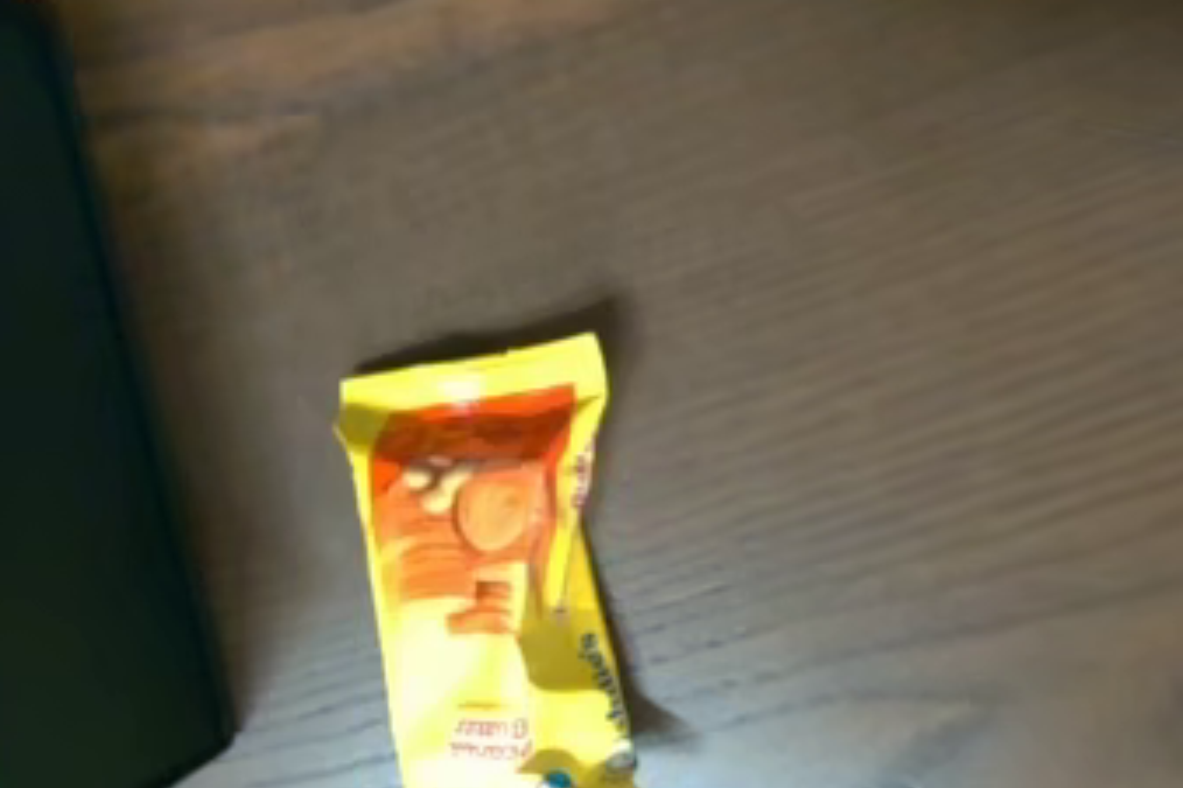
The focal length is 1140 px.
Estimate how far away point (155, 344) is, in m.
0.273
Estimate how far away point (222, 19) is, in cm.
26.3
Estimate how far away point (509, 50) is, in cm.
26.1
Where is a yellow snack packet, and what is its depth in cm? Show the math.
Position in the image: (470, 432)
Endpoints: (378, 632), (600, 606)
Apparent span = sqrt((600 - 378)^2 + (632 - 606)^2) = 224 px
True span ≈ 5.0 cm
Depth = focal length * true span / apparent span = 1140 * 5.0 / 224 = 25.4 cm
